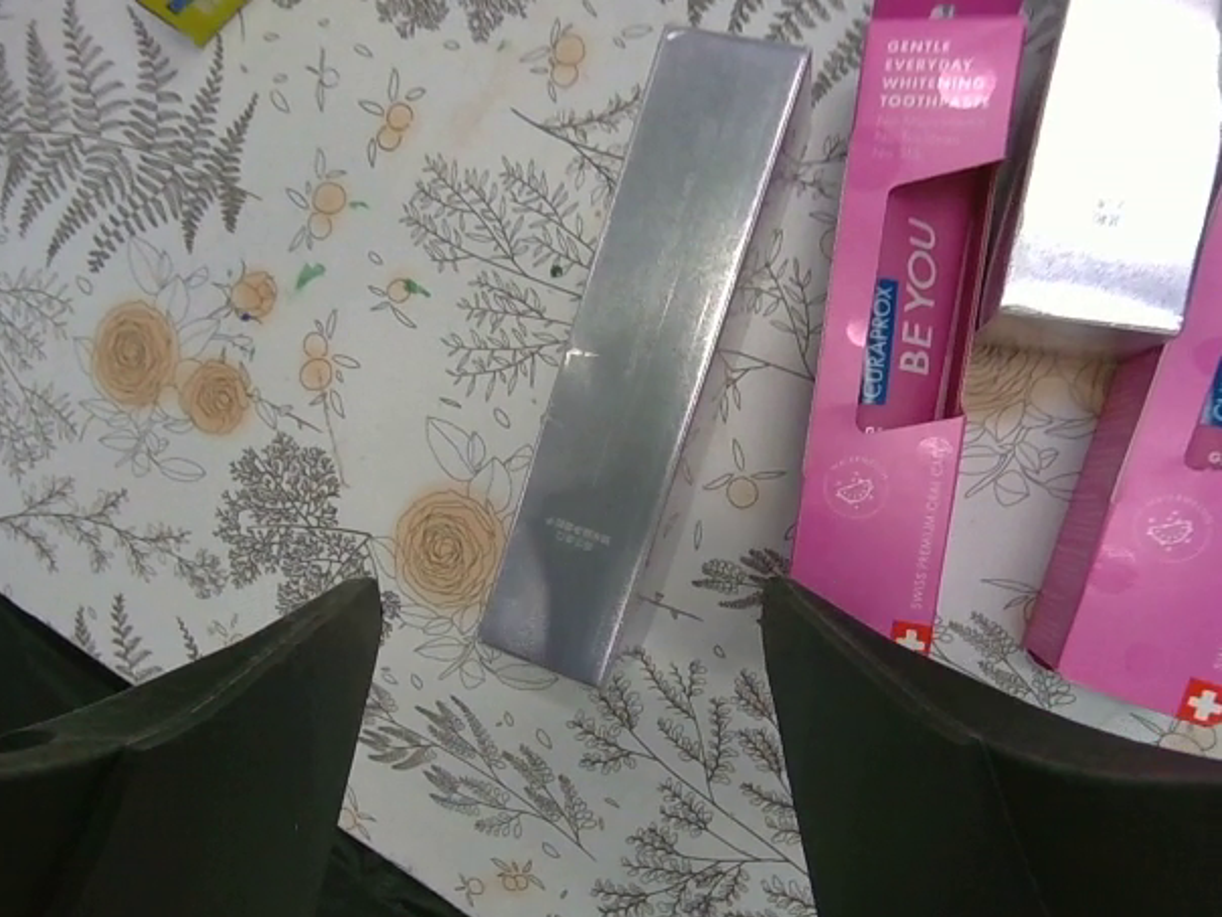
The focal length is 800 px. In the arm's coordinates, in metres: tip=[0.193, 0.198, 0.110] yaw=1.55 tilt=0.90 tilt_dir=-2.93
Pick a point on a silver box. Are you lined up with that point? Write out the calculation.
Silver box: pixel (721, 126)
Going straight down, the gripper lands at: (632, 569)
Offset right in the image: about 0.024 m
Offset up in the image: about 0.110 m
Image right, in the arm's axes = (cos(yaw), sin(yaw)) = (cos(1.55), sin(1.55)) = (0.021, 1.000)
Image up, in the arm's axes = (-sin(yaw), cos(yaw)) = (-1.000, 0.021)
Move = offset right * image right + offset up * image up = 0.024 * (0.021, 1.000) + 0.110 * (-1.000, 0.021) = (-0.109, 0.026) m
Goal = tip + move = (0.193, 0.198) + (-0.109, 0.026) = (0.084, 0.224) m
Distance to move = sqrt((-0.109)^2 + 0.026^2) = 0.112 m
Lined up (within 0.02 m)? 0.112 >= 0.02, so no
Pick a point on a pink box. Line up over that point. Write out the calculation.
Pink box: pixel (935, 86)
Going straight down, the gripper lands at: (632, 569)
Offset right in the image: about 0.075 m
Offset up in the image: about 0.119 m
Image right, in the arm's axes = (cos(yaw), sin(yaw)) = (cos(1.55), sin(1.55)) = (0.021, 1.000)
Image up, in the arm's axes = (-sin(yaw), cos(yaw)) = (-1.000, 0.021)
Move = offset right * image right + offset up * image up = 0.075 * (0.021, 1.000) + 0.119 * (-1.000, 0.021) = (-0.117, 0.077) m
Goal = tip + move = (0.193, 0.198) + (-0.117, 0.077) = (0.076, 0.275) m
Distance to move = sqrt((-0.117)^2 + 0.077^2) = 0.140 m
Lined up before the move (within 0.02 m)? 0.140 >= 0.02, so no
